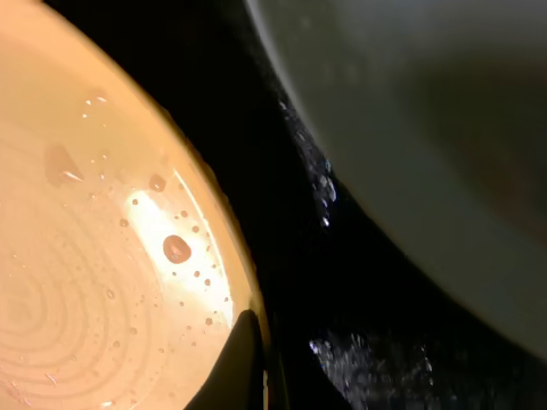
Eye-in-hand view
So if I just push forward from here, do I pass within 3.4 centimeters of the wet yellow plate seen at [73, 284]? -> no
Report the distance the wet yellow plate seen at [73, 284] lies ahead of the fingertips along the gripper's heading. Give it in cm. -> 1.6
